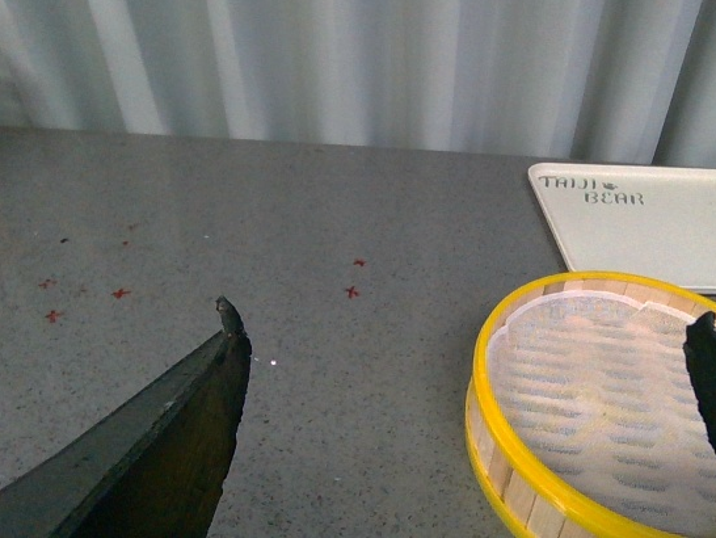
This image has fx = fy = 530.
Getting the TCP in line with the steamer basket at (x=535, y=501) takes 5 centimeters to the right and 19 centimeters down.
